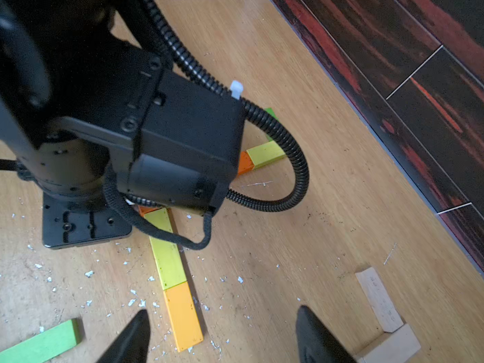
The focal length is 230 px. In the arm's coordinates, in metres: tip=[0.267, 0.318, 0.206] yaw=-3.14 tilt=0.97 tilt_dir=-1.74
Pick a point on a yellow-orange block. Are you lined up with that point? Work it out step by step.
Yellow-orange block: pixel (185, 326)
Spot straight below the gripper: (179, 318)
Error right in the picture ≈ 0.007 m
Error up in the picture ≈ -0.007 m
Picture right, in the arm's axes = (cos(yaw), sin(yaw)) = (cos(-3.14), sin(-3.14)) = (-1.000, -0.002)
Picture up, in the arm's axes = (-sin(yaw), cos(yaw)) = (0.002, -1.000)
Move = error right * picture right + error up * picture up = 0.007 * (-1.000, -0.002) + (-0.007) * (0.002, -1.000) = (-0.007, 0.007) m
Target = tip + move = (0.267, 0.318) + (-0.007, 0.007) = (0.260, 0.325) m
Length of the move = sqrt((-0.007)^2 + 0.007^2) = 0.010 m
Lined up (within 0.02 m)? 0.010 < 0.02, so yes
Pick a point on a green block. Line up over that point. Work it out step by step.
Green block: pixel (27, 355)
Spot straight below the gripper: (179, 318)
Error right in the picture ≈ -0.140 m
Error up in the picture ≈ -0.030 m
Picture right, in the arm's axes = (cos(yaw), sin(yaw)) = (cos(-3.14), sin(-3.14)) = (-1.000, -0.002)
Picture up, in the arm's axes = (-sin(yaw), cos(yaw)) = (0.002, -1.000)
Move = error right * picture right + error up * picture up = -0.140 * (-1.000, -0.002) + (-0.030) * (0.002, -1.000) = (0.140, 0.030) m
Target = tip + move = (0.267, 0.318) + (0.140, 0.030) = (0.407, 0.348) m
Length of the move = sqrt(0.140^2 + 0.030^2) = 0.143 m
Already lined up (within 0.02 m)? 0.143 >= 0.02, so no
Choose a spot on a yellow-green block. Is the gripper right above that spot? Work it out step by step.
Yellow-green block: pixel (165, 250)
Spot straight below the gripper: (179, 318)
Error right in the picture ≈ -0.023 m
Error up in the picture ≈ 0.069 m
Picture right, in the arm's axes = (cos(yaw), sin(yaw)) = (cos(-3.14), sin(-3.14)) = (-1.000, -0.002)
Picture up, in the arm's axes = (-sin(yaw), cos(yaw)) = (0.002, -1.000)
Move = error right * picture right + error up * picture up = -0.023 * (-1.000, -0.002) + 0.069 * (0.002, -1.000) = (0.023, -0.069) m
Target = tip + move = (0.267, 0.318) + (0.023, -0.069) = (0.290, 0.249) m
Length of the move = sqrt(0.023^2 + (-0.069)^2) = 0.073 m
Lined up (within 0.02 m)? 0.073 >= 0.02, so no
